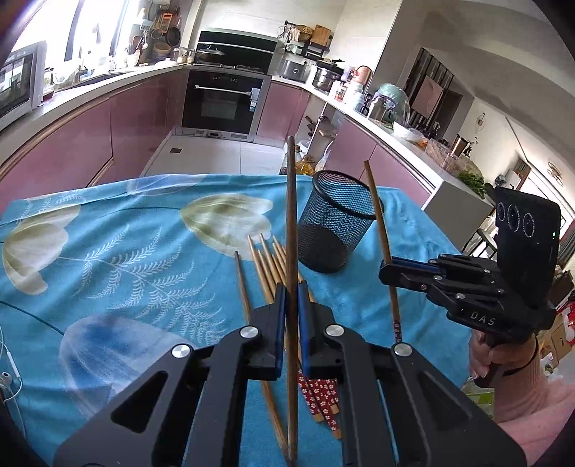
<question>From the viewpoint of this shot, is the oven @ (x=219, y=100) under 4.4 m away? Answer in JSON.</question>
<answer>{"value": true}</answer>
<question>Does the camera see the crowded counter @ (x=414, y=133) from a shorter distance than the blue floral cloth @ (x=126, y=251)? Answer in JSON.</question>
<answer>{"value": false}</answer>
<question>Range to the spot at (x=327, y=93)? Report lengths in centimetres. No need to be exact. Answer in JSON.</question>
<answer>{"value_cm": 179}</answer>
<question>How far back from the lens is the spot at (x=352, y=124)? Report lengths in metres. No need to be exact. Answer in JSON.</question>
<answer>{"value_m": 1.17}</answer>
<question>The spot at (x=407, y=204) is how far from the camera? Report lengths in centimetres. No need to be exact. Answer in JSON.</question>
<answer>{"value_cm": 52}</answer>
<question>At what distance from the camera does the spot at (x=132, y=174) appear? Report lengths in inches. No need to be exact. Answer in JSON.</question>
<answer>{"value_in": 44}</answer>
